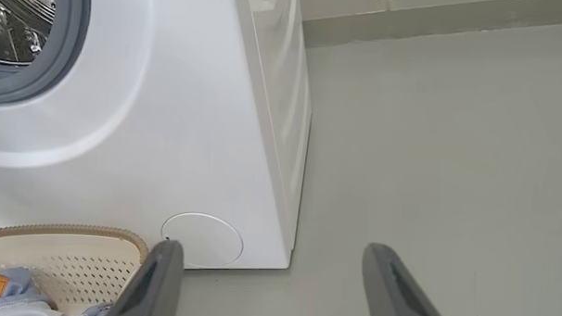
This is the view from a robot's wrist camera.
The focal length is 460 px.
**How far is the spot at <278, 293> from me, looking through this camera?
Options: 58 cm | 11 cm | 33 cm | 19 cm**
58 cm

**Less than 20 cm from the camera: is that where the spot at <9, 83> is?
Options: Yes | No**
No

**How far is the spot at <89, 295> located from the spot at <321, 87>?
Options: 62 cm | 29 cm | 131 cm | 277 cm**
62 cm

**hey which is further back, the spot at <89, 295> or the spot at <321, 87>
Options: the spot at <321, 87> | the spot at <89, 295>**
the spot at <321, 87>

**Is the spot at <60, 208> nearer the camera than the spot at <371, 203>, or is it the reverse?
Options: the spot at <60, 208> | the spot at <371, 203>**
the spot at <60, 208>

**What depth would a depth sensor at the camera report for the spot at <175, 67>?
Options: 43 cm | 25 cm | 72 cm**
43 cm

